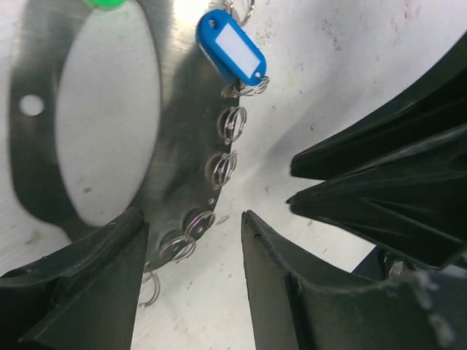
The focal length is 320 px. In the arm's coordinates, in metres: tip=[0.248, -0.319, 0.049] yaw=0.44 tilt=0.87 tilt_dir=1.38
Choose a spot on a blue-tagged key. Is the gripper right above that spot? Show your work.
Blue-tagged key: pixel (228, 47)
Where the gripper would land: (155, 195)
Gap right in the picture ≈ 0.042 m
Gap up in the picture ≈ 0.083 m
Picture right, in the arm's axes = (cos(yaw), sin(yaw)) = (cos(0.44), sin(0.44)) = (0.905, 0.426)
Picture up, in the arm's axes = (-sin(yaw), cos(yaw)) = (-0.426, 0.905)
Move = gap right × picture right + gap up × picture up = 0.042 × (0.905, 0.426) + 0.083 × (-0.426, 0.905) = (0.003, 0.093) m
Goal = tip + move = (0.248, -0.319) + (0.003, 0.093) = (0.251, -0.226) m
Length of the move = √(0.003² + 0.093²) = 0.093 m
Lined up (within 0.02 m)? 0.093 ≥ 0.02, so no
